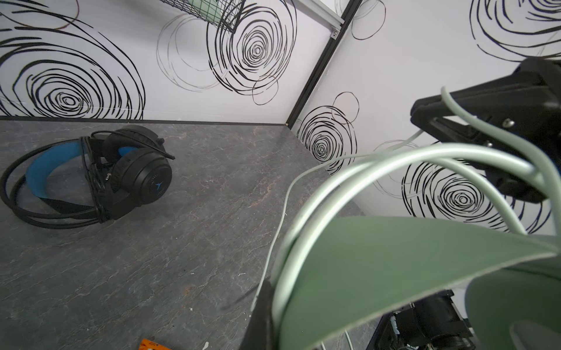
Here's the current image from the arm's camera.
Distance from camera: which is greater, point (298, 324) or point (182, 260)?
point (182, 260)

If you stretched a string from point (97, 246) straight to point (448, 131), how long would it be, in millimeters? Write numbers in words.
four hundred ninety millimetres

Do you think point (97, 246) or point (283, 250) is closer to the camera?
point (283, 250)

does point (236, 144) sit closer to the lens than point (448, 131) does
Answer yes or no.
no

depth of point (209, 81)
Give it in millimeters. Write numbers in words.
six hundred fifteen millimetres

